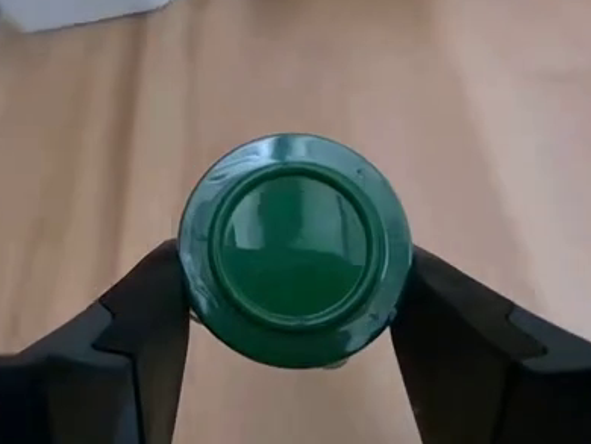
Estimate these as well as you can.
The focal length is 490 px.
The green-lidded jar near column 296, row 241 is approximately 4.1 cm in width.
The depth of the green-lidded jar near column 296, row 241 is 8.7 cm.
